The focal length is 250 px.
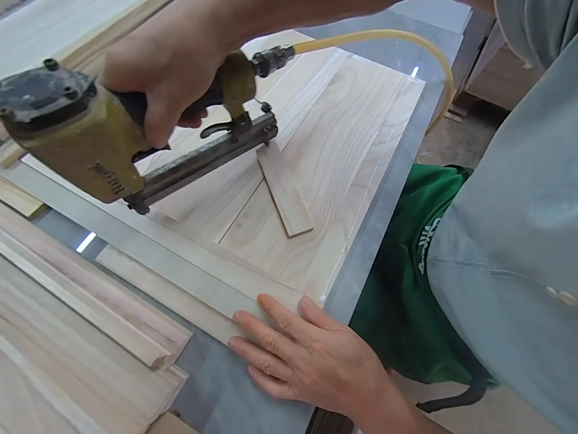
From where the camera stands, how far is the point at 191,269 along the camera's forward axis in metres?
0.299

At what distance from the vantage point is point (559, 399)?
0.664ft

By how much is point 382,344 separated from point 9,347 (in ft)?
1.382

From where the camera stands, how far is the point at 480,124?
125.8 centimetres

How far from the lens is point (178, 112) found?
8.15 inches

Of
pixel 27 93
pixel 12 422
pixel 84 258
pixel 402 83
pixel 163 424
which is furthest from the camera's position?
pixel 402 83

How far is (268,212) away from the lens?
33.9 centimetres

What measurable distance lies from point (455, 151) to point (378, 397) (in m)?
1.332

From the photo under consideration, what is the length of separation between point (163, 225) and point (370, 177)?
29.5cm

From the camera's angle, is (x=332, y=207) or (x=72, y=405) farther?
(x=332, y=207)

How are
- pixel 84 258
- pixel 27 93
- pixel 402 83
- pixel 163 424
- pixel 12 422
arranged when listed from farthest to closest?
pixel 402 83, pixel 84 258, pixel 163 424, pixel 12 422, pixel 27 93

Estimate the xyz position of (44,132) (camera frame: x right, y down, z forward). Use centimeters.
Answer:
(-16.1, -5.5, 16.3)

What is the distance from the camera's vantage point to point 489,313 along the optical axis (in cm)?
26.1

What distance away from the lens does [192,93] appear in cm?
20.2

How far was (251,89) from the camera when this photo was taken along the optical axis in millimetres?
250

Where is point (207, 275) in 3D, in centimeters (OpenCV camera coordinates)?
(-9.8, 7.1, 29.8)

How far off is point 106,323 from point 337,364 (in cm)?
23.9

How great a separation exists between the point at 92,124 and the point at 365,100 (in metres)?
0.390

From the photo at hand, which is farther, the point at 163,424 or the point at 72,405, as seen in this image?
the point at 163,424

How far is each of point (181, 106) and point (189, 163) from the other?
101 mm

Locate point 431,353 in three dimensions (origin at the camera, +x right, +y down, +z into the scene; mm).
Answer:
(200, 191, 347)

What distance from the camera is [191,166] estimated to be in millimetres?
300
